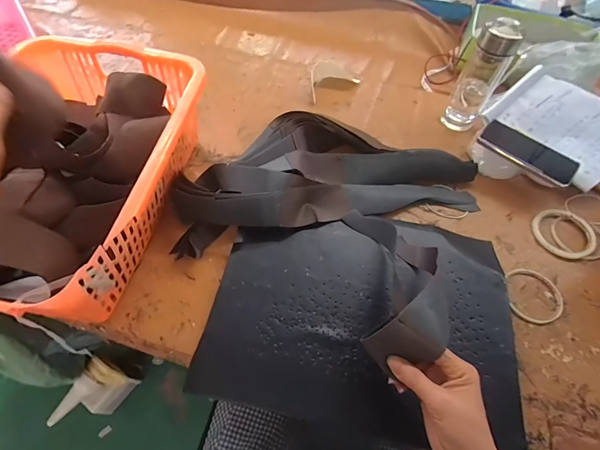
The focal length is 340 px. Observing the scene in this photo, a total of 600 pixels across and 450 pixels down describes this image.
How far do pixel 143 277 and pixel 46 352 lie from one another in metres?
0.557

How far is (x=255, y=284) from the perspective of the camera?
1.610 ft

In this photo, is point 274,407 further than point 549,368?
No

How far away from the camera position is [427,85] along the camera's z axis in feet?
2.732

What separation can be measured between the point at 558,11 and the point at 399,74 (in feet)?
1.595

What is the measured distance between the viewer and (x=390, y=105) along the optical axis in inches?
29.42

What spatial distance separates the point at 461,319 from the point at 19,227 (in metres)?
0.568

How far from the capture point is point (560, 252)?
1.829 feet

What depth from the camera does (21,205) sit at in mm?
392

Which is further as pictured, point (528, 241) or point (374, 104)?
point (374, 104)

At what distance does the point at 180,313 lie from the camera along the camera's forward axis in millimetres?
481

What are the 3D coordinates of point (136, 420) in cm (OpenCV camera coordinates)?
(-48.6, 58.0, 100.1)

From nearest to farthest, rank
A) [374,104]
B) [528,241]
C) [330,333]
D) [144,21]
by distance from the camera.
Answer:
[330,333] < [528,241] < [374,104] < [144,21]

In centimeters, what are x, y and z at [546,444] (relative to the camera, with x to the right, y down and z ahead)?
(29.8, 26.5, 41.3)

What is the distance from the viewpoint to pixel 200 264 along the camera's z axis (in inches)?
20.42

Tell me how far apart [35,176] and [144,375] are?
0.812 meters

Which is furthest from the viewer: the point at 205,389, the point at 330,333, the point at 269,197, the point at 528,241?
the point at 528,241

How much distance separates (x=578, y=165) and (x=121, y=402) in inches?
49.64

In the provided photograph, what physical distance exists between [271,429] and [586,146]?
2.351 feet

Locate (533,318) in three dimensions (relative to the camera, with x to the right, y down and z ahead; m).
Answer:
(0.340, 0.136, 0.499)

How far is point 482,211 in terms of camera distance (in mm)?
597

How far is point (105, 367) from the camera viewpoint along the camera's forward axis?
911 mm

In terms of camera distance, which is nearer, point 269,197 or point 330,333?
point 330,333
